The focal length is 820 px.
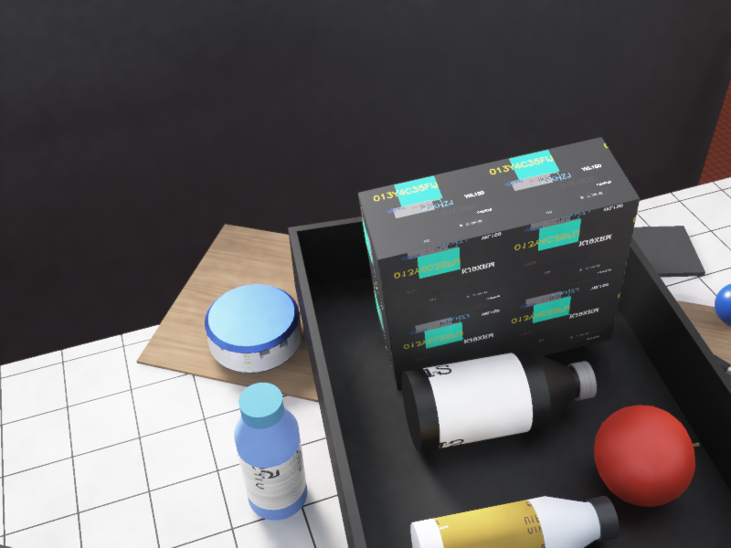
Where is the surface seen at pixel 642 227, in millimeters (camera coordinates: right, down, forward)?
(290, -48, 853)

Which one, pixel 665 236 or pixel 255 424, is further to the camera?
pixel 665 236

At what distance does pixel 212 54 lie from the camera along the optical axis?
3.288 ft

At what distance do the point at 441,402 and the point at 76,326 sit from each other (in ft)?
2.50

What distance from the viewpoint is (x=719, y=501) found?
0.62 meters

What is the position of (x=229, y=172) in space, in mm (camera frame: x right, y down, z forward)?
(-186, -140, 1121)

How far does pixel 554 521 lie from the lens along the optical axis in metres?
0.56

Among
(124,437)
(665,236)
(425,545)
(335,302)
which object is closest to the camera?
(425,545)

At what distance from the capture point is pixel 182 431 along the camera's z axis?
685 millimetres

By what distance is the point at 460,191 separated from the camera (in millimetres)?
604

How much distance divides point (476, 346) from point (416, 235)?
0.464ft

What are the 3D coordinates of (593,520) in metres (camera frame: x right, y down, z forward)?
(0.159, 0.172, 0.569)

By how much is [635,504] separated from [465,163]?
2.439ft

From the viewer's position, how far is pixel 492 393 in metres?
0.62

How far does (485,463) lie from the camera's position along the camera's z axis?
2.120 feet

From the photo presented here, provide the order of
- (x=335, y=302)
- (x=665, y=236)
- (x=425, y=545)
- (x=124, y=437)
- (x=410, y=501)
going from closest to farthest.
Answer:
(x=425, y=545) → (x=410, y=501) → (x=124, y=437) → (x=335, y=302) → (x=665, y=236)

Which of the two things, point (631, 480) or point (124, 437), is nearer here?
point (631, 480)

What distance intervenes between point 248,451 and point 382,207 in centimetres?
19.9

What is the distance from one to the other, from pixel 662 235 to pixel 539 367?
29.3 centimetres

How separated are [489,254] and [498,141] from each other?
0.69m

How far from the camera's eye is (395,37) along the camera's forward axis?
1.07 m

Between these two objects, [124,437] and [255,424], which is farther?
[124,437]

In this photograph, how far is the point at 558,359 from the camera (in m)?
0.72
